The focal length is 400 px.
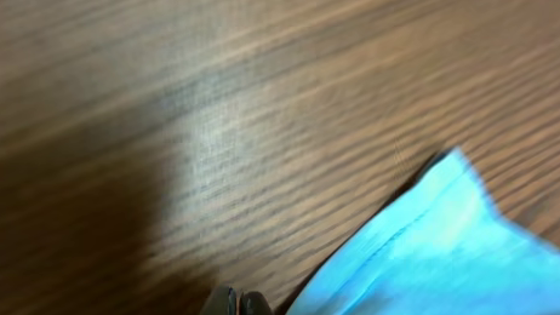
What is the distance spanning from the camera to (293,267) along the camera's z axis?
13.2cm

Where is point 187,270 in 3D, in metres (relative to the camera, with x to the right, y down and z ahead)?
(-0.029, 0.036, 0.120)

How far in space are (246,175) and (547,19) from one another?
0.455 feet

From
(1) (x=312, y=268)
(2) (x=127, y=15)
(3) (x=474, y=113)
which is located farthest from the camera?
(3) (x=474, y=113)

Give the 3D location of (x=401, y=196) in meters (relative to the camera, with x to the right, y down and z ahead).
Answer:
(0.043, 0.014, 0.144)

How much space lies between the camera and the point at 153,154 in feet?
0.383

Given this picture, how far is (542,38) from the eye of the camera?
0.168 m

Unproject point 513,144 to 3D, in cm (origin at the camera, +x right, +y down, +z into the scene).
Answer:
(9.1, -0.5, 16.4)

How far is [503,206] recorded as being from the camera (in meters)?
0.162

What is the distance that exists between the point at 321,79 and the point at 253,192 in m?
0.044

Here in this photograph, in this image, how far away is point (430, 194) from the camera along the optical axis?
14.8 cm

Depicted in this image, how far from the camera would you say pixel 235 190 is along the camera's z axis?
4.95 inches

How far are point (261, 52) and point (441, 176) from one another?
0.260ft

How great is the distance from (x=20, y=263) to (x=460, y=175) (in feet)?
0.492

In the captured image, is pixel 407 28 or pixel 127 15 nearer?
pixel 127 15

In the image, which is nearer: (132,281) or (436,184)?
(132,281)

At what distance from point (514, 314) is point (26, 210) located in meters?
0.170

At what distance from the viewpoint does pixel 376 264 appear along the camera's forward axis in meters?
0.141

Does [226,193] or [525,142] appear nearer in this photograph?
[226,193]

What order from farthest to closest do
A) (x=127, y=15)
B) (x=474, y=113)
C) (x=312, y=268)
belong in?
(x=474, y=113)
(x=312, y=268)
(x=127, y=15)

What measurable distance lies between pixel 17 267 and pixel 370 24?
0.137m

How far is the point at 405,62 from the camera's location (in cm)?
14.7

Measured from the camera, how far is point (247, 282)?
0.127m
